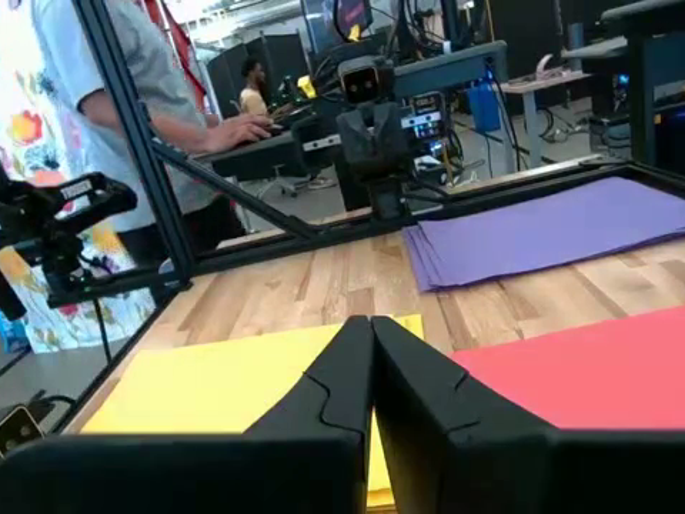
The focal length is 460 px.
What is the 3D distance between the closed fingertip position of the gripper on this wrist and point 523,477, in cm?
6.9

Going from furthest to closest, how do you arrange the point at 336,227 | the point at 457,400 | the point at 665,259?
the point at 336,227 > the point at 665,259 > the point at 457,400

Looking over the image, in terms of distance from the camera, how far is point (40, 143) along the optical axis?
213.5cm

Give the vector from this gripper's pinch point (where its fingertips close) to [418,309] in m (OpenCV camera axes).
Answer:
(0.073, 0.036, 0.385)

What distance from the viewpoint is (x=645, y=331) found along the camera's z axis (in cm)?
37.3

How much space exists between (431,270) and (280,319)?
7.60 inches

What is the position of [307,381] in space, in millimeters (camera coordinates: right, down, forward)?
(-5, 19, 71)

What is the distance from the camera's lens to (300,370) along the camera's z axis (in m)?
0.436

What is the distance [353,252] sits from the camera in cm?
70.2

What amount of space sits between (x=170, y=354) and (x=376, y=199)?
15.75 inches

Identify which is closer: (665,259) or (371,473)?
(371,473)

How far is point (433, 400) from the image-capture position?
6.6cm

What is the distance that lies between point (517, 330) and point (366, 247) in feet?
1.045

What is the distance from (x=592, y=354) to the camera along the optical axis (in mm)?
362

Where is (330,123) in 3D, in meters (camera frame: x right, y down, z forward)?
(-0.016, -0.171, 0.595)

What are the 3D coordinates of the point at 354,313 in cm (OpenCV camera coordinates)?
(1.3, 6.3, 52.3)

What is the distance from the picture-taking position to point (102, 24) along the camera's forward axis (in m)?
0.645

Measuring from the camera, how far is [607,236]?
0.542m

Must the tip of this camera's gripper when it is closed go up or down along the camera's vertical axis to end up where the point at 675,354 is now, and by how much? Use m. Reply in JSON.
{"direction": "down", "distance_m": 0.052}

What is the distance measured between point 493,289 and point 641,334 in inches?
5.89

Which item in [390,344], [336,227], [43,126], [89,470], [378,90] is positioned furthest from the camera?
[43,126]

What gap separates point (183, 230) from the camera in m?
0.774

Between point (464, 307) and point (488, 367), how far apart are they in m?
0.103

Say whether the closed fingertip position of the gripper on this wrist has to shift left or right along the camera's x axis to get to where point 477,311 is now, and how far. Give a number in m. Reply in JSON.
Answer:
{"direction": "right", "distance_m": 0.125}

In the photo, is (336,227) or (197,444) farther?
(336,227)

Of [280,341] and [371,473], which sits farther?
[280,341]

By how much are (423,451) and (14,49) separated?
8.599 ft
